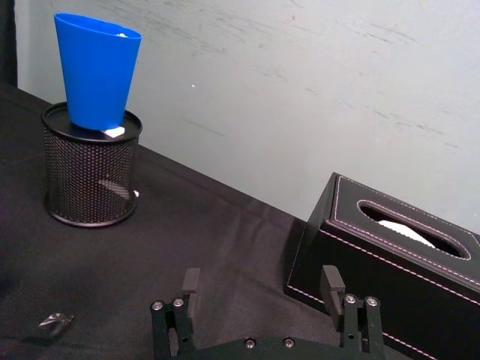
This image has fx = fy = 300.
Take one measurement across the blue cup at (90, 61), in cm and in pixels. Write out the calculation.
Actual size: about 9.5 cm
Endpoints: (78, 125), (99, 19)
Apparent size = sqrt((99 - 78)^2 + (125 - 19)^2) = 108 px
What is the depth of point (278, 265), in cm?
32.4
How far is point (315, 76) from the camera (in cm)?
63.2
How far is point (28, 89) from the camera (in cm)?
88.8
